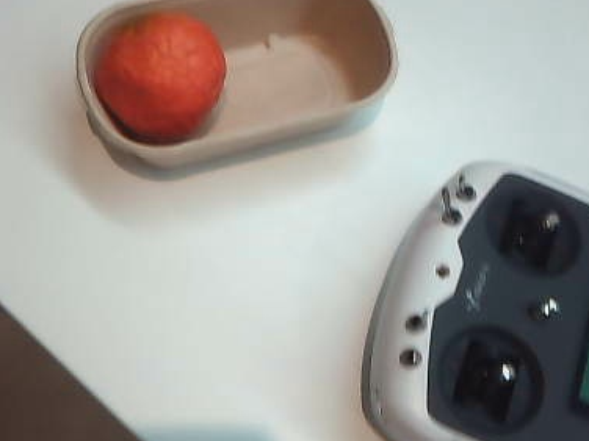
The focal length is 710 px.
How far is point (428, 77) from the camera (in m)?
0.485
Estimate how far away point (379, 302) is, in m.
0.420
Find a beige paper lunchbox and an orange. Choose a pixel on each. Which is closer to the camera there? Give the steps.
Beige paper lunchbox: pixel (304, 38), depth ≈ 48.9 cm
Orange: pixel (162, 66), depth ≈ 39.6 cm
Comparison: 39.6 < 48.9
Closer: orange
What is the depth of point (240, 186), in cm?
44.6
